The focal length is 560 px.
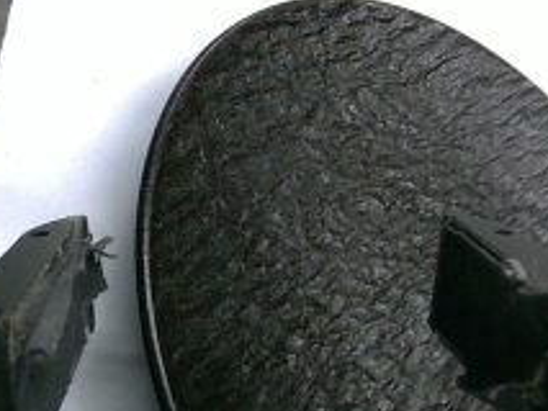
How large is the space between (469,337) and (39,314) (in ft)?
0.222

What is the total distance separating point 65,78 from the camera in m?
0.157

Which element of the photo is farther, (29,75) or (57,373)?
(29,75)

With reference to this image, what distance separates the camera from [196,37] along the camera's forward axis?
0.192m

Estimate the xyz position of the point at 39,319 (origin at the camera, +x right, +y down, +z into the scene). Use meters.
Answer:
(-0.032, 0.016, 0.073)

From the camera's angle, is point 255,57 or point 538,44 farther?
point 538,44

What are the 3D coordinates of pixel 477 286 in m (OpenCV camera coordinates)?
(0.032, 0.013, 0.093)

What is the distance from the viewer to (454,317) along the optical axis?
0.099 m

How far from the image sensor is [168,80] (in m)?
0.176

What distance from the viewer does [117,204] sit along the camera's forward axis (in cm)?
14.7

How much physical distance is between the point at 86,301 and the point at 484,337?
65 mm

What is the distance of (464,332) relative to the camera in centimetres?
9.6

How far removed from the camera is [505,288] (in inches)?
3.36

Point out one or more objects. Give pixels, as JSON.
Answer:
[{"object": "plate", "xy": [371, 199]}]

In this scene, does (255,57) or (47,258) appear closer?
(47,258)

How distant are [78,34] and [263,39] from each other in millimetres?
59

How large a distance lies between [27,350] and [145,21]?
0.458 feet

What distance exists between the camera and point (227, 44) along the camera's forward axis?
6.87 inches
